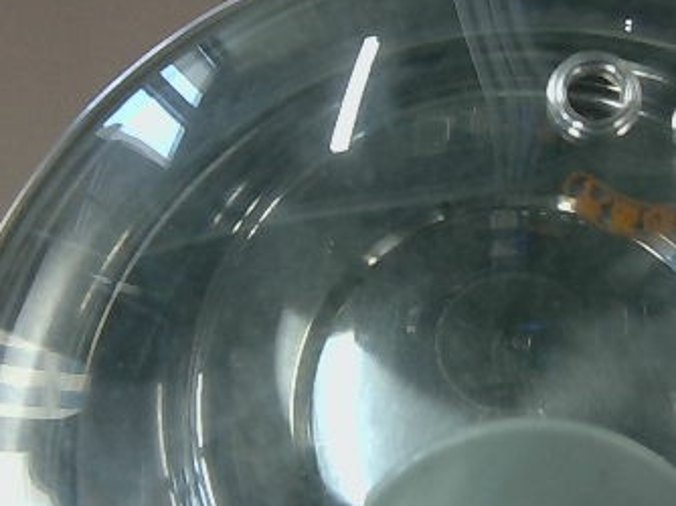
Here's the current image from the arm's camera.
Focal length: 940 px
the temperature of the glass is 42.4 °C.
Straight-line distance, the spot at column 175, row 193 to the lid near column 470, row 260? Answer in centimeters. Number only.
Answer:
9.5
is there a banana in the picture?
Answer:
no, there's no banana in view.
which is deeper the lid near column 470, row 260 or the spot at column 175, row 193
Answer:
lid near column 470, row 260
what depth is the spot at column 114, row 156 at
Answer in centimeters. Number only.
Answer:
19.7
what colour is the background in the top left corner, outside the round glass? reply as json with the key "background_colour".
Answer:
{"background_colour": "brown"}
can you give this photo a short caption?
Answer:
a close-up of a shiny, round piece of clear glass with bright reflections and a small metal ring.
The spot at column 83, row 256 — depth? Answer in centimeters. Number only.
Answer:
20.5
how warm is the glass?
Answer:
the glass is at 42.4 °C.
